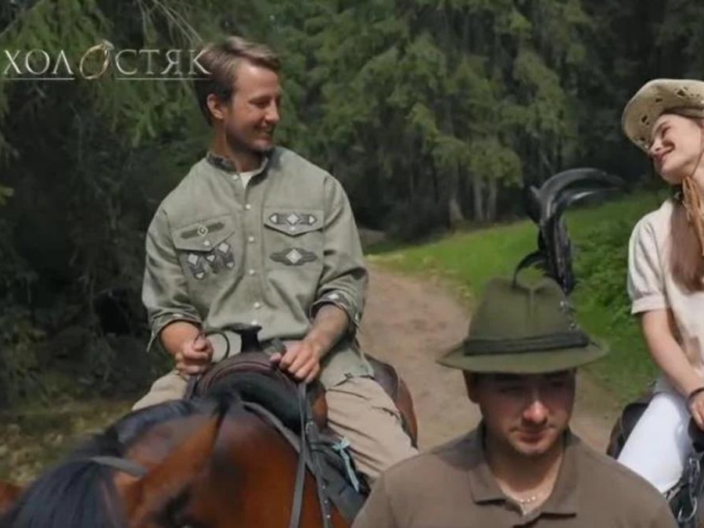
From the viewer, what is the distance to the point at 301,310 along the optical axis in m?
4.42

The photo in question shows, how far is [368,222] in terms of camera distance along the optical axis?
38.3 meters

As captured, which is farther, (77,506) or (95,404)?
(95,404)

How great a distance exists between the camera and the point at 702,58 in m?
25.7

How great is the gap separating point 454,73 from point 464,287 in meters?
13.3

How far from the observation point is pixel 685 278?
4.33 meters

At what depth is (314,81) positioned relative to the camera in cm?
3362

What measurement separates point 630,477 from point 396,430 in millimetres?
1703

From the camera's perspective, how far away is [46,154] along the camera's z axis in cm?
1151

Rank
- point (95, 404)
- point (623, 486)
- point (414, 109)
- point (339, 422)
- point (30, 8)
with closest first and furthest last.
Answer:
1. point (623, 486)
2. point (339, 422)
3. point (30, 8)
4. point (95, 404)
5. point (414, 109)

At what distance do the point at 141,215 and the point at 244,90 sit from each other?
25.6 feet

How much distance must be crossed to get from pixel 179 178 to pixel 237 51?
7649 millimetres

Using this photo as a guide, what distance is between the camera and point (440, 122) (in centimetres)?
3224

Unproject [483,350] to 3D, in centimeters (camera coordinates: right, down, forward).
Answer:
(26, 17, 273)

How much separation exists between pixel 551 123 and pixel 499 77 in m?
2.35

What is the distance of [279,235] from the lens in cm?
442

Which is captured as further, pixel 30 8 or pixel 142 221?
pixel 142 221

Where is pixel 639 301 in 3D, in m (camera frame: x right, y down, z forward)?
(0.93, 0.12, 4.48)

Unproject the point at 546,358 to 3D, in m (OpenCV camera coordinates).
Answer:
(0.37, 0.18, 2.65)

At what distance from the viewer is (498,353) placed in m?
2.70

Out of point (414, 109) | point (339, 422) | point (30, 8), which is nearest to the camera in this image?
point (339, 422)

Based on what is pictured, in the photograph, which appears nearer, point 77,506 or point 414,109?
point 77,506

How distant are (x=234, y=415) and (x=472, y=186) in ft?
101
